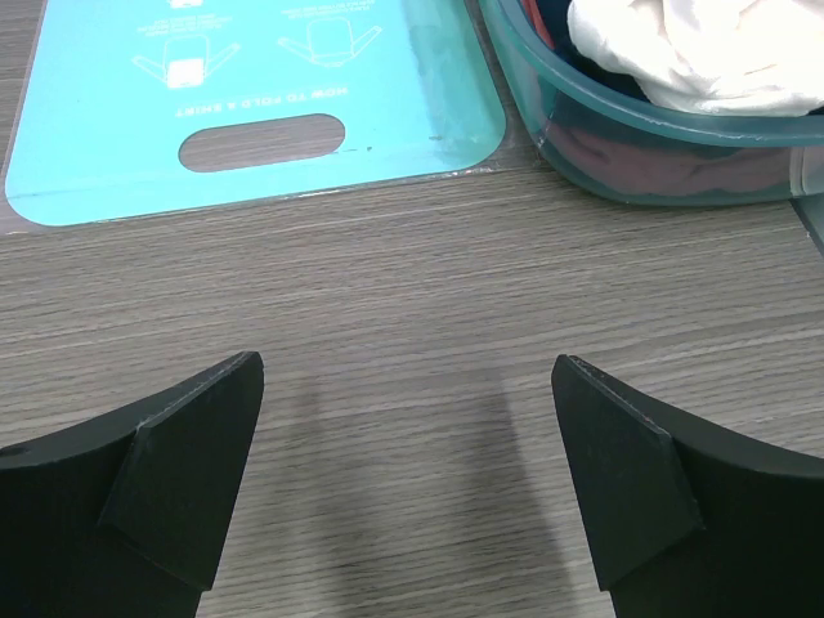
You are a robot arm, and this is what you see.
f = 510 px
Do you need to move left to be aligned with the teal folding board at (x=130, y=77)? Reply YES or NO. YES
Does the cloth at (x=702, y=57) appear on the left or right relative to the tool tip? right
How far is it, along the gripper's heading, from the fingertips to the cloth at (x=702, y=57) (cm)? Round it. 7
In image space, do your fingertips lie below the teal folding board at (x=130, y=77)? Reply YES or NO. YES
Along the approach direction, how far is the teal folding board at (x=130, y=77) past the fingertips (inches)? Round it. 8
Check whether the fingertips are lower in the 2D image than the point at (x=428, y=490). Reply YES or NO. NO
